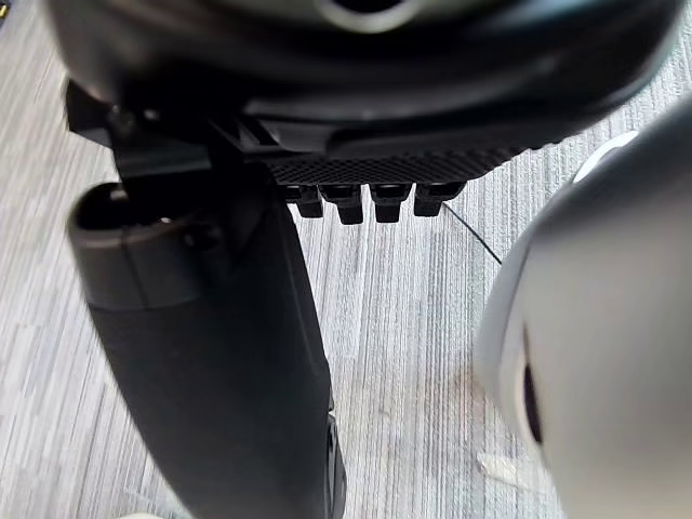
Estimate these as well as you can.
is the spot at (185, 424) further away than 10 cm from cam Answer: no
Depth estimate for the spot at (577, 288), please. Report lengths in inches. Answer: Around 7.1 in.
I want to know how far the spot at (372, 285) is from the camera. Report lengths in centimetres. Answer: I'd estimate 67.8 cm.
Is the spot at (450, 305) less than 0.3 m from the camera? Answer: no
